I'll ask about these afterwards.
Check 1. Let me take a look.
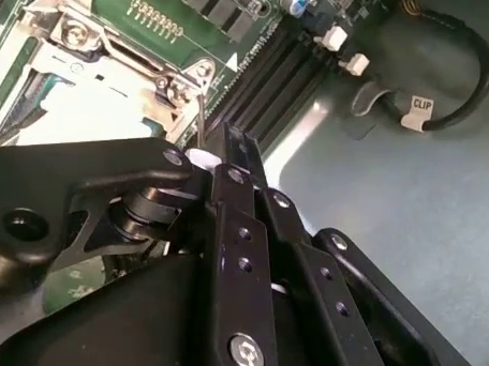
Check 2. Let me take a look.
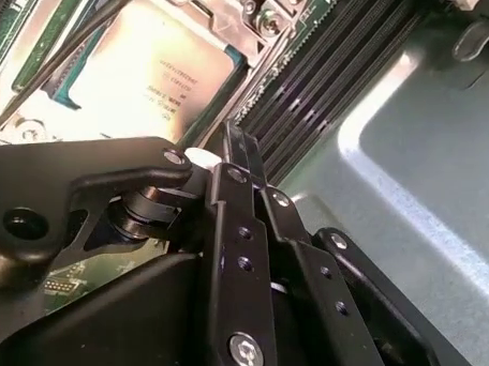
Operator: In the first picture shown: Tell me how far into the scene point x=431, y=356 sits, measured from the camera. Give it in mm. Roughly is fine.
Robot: Around 89 mm
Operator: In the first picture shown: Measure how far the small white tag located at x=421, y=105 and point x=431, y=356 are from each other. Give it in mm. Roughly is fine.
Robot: Around 110 mm
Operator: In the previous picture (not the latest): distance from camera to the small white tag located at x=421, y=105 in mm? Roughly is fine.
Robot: Around 171 mm
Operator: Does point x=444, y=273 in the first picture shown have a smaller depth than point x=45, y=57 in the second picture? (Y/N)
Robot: N
